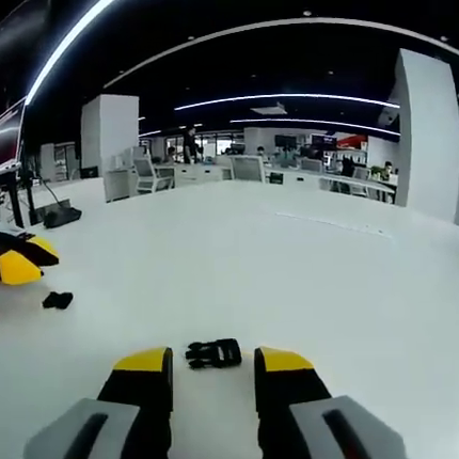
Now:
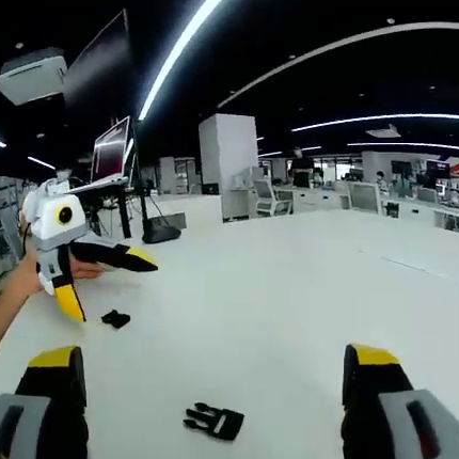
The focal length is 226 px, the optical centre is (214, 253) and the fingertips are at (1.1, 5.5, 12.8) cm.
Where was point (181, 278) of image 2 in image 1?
[94, 257]
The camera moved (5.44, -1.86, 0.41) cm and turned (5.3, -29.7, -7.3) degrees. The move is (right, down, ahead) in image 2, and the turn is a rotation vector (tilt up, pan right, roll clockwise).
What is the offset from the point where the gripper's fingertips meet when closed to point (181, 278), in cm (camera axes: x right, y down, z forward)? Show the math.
In image 1: (94, 257)
Lens distortion: too large to triangulate
Depth ≈ 32.5 cm
Right of the camera = (x - centre x) · depth / focal length = (181 - 214) · 32.5 / 226 = -4.7 cm
Down from the camera = (y - centre y) · depth / focal length = (278 - 253) · 32.5 / 226 = 3.6 cm
From the fingertips = (right, down, depth) - fingertips = (-4.7, 3.6, 32.5) - (1.1, 5.5, 12.8) = (-5.8, -1.9, 19.7) cm
Would the fingertips close on that exact spot? no
